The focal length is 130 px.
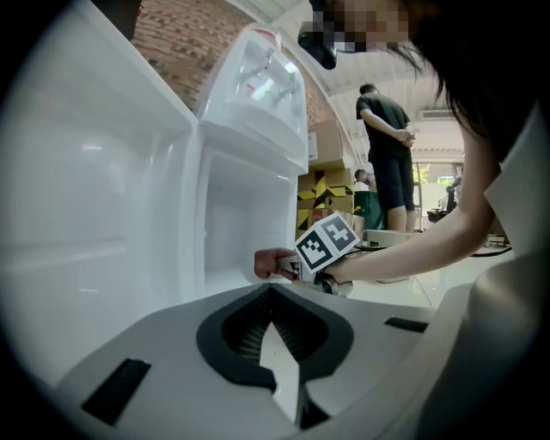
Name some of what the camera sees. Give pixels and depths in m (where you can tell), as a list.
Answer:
- person [387, 155]
- cloth [267, 262]: 0.337 m

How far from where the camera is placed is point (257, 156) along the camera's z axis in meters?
0.255

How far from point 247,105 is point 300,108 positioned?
10.64 inches

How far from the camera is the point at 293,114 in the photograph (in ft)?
1.099

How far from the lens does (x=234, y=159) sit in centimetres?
23.6

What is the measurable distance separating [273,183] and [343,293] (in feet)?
1.080

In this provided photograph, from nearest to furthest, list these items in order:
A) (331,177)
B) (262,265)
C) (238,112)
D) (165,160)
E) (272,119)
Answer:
1. (165,160)
2. (238,112)
3. (272,119)
4. (262,265)
5. (331,177)

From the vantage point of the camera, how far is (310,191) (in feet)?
2.268

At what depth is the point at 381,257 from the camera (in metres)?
0.162

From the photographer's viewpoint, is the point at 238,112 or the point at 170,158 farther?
the point at 238,112

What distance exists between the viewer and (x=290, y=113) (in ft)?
1.072

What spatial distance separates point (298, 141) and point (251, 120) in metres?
0.123

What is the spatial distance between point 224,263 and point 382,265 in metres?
0.412

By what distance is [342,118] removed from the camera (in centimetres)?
273.8

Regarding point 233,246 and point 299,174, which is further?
point 233,246

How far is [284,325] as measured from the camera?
0.263ft

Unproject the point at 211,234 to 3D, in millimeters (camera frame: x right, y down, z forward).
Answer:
(-190, 46, 362)

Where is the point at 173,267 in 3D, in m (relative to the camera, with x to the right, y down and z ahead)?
(-0.135, 0.064, 0.138)
